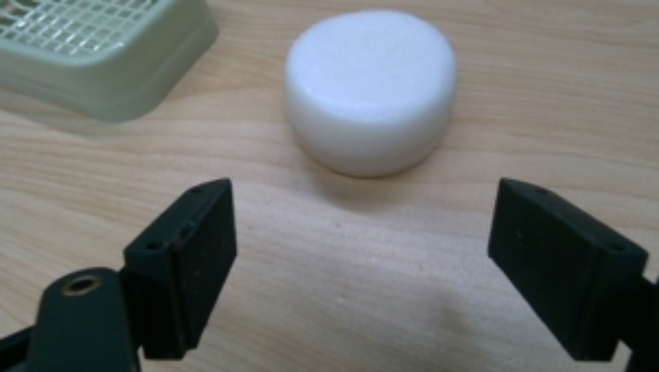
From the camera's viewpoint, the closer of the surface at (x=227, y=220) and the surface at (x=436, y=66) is the surface at (x=227, y=220).
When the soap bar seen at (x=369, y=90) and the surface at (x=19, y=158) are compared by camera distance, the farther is the surface at (x=19, y=158).
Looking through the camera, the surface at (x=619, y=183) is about 140 mm away.
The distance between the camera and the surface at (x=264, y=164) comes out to 156 mm.
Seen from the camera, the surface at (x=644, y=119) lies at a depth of 155 mm.
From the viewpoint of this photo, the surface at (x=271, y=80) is 184 mm away.
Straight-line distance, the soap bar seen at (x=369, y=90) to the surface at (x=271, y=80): 76 mm.
